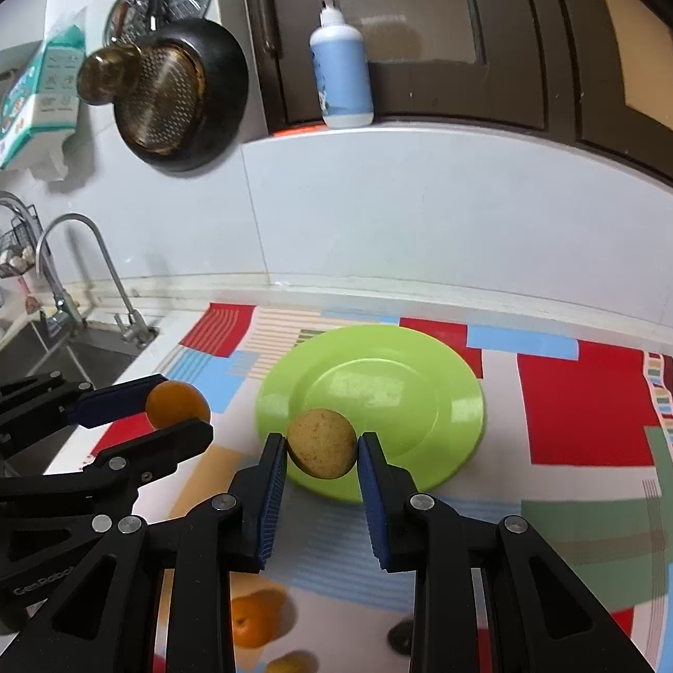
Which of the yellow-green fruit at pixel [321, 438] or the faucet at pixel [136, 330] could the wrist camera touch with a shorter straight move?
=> the yellow-green fruit
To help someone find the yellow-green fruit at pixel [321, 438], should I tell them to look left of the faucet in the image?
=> no
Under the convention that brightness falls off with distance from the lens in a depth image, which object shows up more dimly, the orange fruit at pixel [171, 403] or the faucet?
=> the faucet
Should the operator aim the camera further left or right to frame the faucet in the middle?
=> left
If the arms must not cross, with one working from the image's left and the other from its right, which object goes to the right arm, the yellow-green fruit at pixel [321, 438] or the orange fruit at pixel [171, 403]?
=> the yellow-green fruit
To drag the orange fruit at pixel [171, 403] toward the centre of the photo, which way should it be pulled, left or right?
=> right
